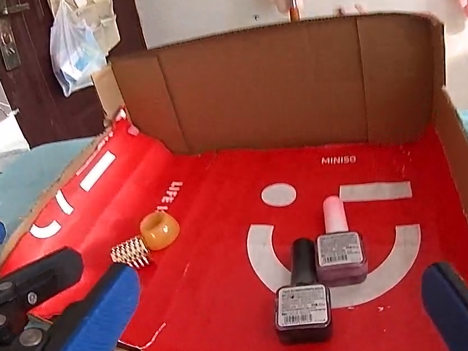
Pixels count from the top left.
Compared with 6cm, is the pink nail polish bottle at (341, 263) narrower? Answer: Yes
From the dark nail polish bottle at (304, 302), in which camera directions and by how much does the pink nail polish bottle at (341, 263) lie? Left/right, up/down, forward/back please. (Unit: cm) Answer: 2.5cm right; 1.8cm up; 1.9cm forward
